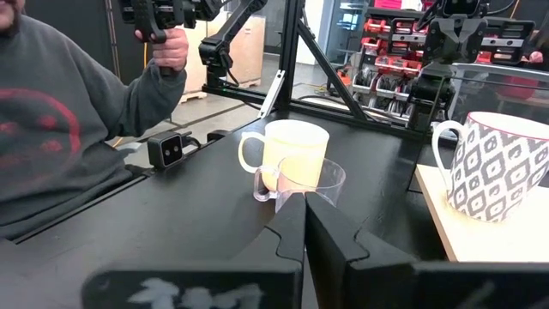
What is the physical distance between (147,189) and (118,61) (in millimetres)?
2223

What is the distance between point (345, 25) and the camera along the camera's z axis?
4135mm

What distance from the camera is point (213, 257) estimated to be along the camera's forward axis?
28.4 cm

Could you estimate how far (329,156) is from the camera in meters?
0.53

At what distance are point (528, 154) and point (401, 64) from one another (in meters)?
2.10

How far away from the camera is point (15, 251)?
0.26 meters

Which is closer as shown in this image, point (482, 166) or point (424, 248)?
point (482, 166)

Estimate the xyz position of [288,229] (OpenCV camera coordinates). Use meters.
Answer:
(0.003, 0.019, 0.073)

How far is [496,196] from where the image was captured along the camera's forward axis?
10.98 inches

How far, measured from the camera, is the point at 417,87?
624 mm

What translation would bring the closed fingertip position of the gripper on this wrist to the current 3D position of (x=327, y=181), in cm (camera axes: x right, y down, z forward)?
(4.9, 1.2, 21.3)

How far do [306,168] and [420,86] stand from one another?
432 mm

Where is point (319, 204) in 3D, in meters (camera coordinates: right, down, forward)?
(0.014, 0.016, 0.092)

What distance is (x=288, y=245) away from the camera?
0.07 meters

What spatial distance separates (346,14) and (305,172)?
14.503 ft

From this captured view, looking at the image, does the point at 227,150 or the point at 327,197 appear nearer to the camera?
the point at 327,197

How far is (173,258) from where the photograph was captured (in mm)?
277

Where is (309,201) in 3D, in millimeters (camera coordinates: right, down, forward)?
(11, 16, 94)

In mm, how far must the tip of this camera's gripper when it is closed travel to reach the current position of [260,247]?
48

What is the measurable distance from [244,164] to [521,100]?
1206mm

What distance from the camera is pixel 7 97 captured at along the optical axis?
378mm

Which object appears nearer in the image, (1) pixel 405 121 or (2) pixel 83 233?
(2) pixel 83 233

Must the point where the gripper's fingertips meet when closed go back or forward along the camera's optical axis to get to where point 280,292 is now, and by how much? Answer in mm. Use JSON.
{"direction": "back", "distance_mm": 74}

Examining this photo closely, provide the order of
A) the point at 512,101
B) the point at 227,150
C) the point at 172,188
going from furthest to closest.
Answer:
the point at 512,101
the point at 227,150
the point at 172,188

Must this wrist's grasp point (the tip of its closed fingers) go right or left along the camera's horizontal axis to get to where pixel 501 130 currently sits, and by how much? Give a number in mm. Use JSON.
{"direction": "right", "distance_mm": 201}

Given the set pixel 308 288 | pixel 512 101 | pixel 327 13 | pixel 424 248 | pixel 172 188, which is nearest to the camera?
pixel 308 288

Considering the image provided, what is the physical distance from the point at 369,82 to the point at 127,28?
1.96 meters
